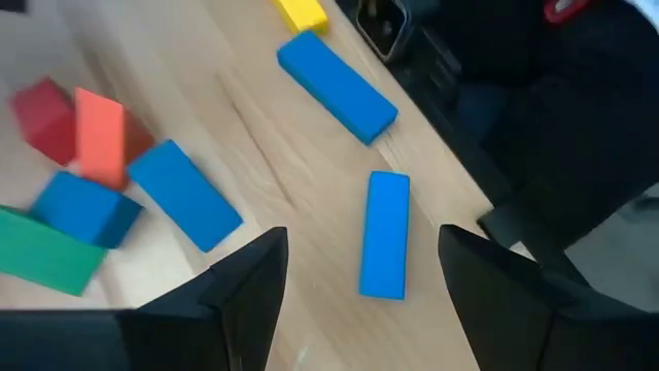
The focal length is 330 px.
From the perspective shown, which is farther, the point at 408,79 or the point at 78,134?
the point at 408,79

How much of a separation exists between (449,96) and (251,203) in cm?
15.6

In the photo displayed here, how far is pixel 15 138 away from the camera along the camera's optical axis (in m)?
0.209

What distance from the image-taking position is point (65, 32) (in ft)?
0.770

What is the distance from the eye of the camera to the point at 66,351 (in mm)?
37

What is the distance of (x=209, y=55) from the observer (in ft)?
0.788

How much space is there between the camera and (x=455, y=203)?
0.728 ft

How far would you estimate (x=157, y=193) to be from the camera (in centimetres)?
19.1

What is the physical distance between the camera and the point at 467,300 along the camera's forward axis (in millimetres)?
90

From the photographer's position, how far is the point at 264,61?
243 mm

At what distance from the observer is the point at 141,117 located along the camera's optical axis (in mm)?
221

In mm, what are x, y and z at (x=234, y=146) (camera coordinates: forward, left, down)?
(221, 65, -28)

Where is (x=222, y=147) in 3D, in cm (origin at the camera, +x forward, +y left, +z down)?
(22.0, 7.2, -2.7)

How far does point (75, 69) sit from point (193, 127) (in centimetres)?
9.3

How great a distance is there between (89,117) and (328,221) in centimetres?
15.1

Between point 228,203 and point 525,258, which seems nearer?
point 525,258

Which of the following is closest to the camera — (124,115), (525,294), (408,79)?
(525,294)

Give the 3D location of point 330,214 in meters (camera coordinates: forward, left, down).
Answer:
(0.212, 0.001, 0.016)

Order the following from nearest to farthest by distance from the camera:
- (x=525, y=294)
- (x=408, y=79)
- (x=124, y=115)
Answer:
1. (x=525, y=294)
2. (x=124, y=115)
3. (x=408, y=79)

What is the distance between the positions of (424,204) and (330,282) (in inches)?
3.15

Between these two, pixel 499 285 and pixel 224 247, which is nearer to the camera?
pixel 499 285

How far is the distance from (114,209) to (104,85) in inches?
4.05

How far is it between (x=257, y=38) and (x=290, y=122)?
74 mm
